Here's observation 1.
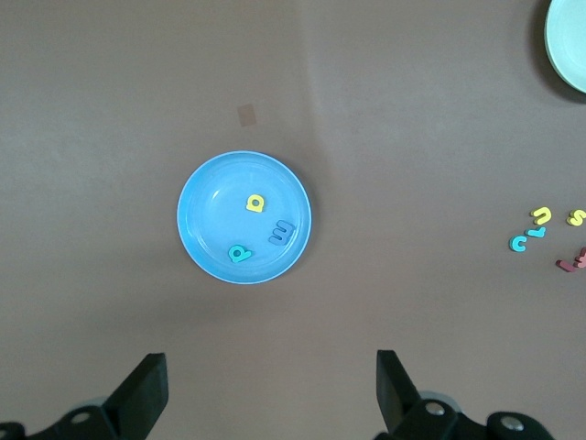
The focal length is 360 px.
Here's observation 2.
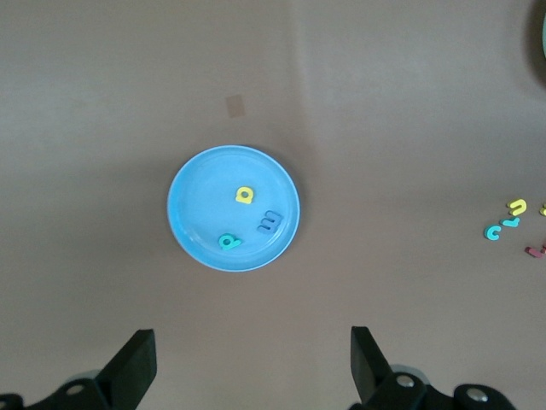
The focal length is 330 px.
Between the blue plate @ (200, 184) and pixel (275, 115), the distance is 0.151 m.
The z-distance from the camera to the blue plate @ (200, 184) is 0.503 m.
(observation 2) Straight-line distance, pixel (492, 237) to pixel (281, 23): 0.469 m.
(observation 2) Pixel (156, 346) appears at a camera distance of 0.589 m.
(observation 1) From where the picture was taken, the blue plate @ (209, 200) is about 0.536 m away.
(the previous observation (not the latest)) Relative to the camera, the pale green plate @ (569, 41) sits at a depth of 0.496 m.
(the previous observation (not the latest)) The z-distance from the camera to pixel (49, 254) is 0.556 m.
